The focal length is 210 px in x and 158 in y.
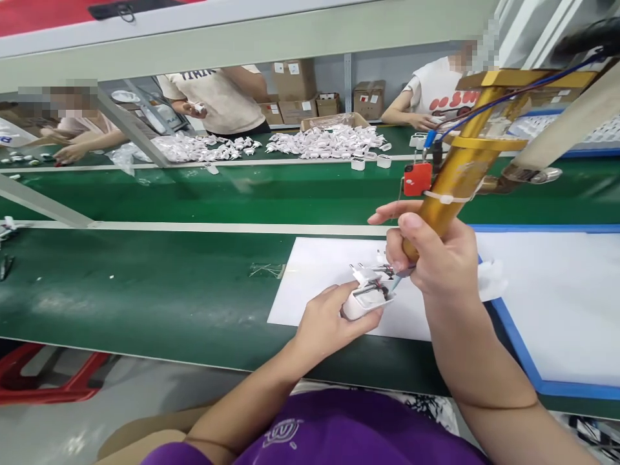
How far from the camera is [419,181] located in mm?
135

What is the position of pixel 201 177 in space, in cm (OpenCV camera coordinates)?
(-41.7, -28.3, 84.4)

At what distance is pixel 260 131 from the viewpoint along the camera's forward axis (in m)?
1.16

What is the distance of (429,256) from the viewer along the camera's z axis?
144mm

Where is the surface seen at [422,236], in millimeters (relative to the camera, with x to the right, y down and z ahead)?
(77, 3, 139)

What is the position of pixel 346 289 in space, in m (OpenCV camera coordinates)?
(0.044, 0.092, 0.253)

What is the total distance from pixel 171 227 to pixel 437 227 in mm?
659

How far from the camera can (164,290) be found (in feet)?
1.57

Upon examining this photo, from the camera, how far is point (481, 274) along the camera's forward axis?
1.169 feet

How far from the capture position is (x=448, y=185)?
0.13 m

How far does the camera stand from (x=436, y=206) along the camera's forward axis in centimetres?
14.3

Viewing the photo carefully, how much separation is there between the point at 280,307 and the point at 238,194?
0.54 m

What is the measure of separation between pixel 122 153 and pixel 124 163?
0.177ft

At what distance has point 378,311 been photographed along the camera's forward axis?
243mm

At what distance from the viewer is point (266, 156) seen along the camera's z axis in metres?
0.88

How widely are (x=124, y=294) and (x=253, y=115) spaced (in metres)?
1.08

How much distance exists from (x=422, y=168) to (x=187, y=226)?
60.5 cm
